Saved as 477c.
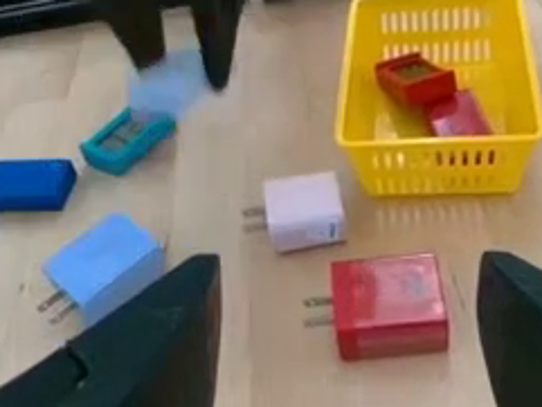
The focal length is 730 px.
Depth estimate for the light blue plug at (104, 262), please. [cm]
41.1 cm

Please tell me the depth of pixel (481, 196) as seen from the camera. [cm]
42.9 cm

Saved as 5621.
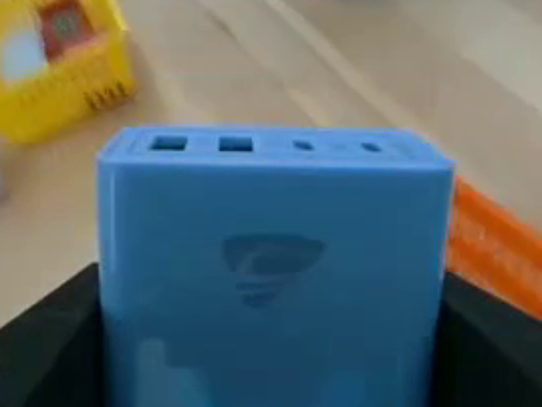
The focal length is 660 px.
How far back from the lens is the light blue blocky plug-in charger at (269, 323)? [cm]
8.4 cm

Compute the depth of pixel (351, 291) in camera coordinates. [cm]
8.4 cm

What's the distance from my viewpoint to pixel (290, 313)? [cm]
8.4 cm

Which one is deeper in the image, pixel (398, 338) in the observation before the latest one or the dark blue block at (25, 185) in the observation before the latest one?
the dark blue block at (25, 185) in the observation before the latest one

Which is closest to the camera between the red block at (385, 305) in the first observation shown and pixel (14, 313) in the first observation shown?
the red block at (385, 305) in the first observation shown

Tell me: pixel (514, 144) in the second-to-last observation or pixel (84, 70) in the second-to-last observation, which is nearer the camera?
pixel (514, 144) in the second-to-last observation

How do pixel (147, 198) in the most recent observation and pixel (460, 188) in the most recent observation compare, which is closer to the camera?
pixel (147, 198) in the most recent observation

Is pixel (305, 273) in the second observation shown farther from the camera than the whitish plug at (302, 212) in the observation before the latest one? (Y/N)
N

